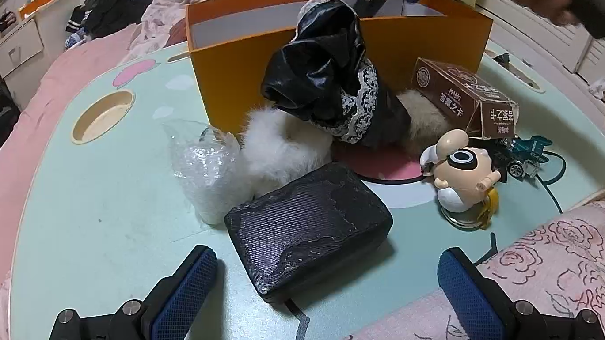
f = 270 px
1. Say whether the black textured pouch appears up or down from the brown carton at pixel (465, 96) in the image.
down
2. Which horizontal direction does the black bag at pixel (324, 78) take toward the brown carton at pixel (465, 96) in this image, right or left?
right
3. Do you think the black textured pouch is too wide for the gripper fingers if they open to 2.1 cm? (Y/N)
Y
